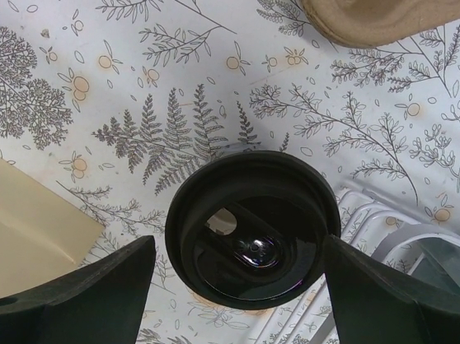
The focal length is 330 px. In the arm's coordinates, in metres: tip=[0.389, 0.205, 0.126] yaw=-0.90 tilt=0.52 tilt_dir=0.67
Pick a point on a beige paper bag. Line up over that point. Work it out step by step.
Beige paper bag: at (35, 238)
Where the gripper would land: (238, 235)
Error right in the image ~ -0.174 m
Error up in the image ~ -0.053 m
Image right, in the arm's axes = (cos(yaw), sin(yaw)) = (cos(-0.90), sin(-0.90)) = (0.622, -0.783)
Image up, in the arm's axes = (-sin(yaw), cos(yaw)) = (0.783, 0.622)
Move = error right * image right + error up * image up = -0.174 * (0.622, -0.783) + (-0.053) * (0.783, 0.622) = (-0.150, 0.103) m
New position = tip + move = (0.389, 0.205) + (-0.150, 0.103) = (0.239, 0.308) m
Length of the move = sqrt((-0.150)**2 + 0.103**2) = 0.182 m
Lined up to begin with (within 0.02 m)? 0.182 >= 0.02, so no
